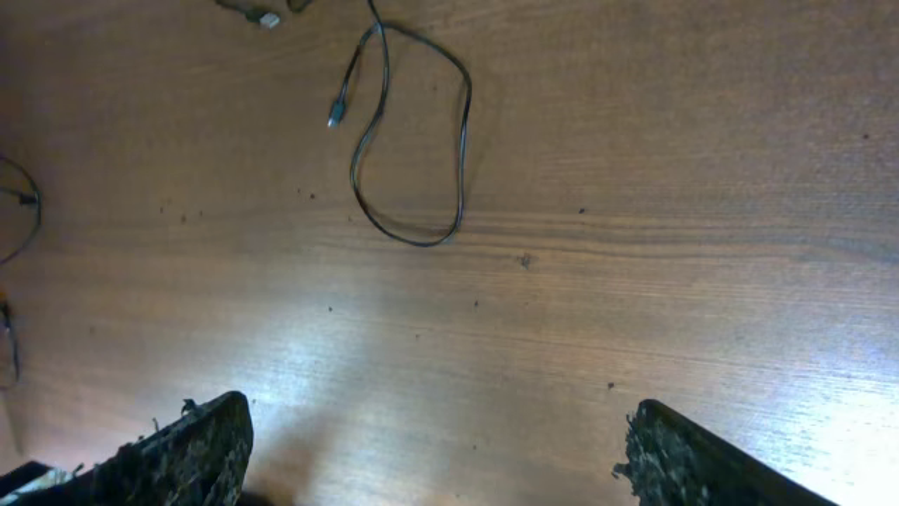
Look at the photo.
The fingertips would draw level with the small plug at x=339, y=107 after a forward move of 33.7 cm.
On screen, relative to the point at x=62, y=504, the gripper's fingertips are higher.
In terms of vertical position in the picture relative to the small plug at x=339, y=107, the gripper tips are further down.
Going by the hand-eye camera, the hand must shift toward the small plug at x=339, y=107 up.
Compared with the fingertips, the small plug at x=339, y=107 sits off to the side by 9.4 cm to the left.
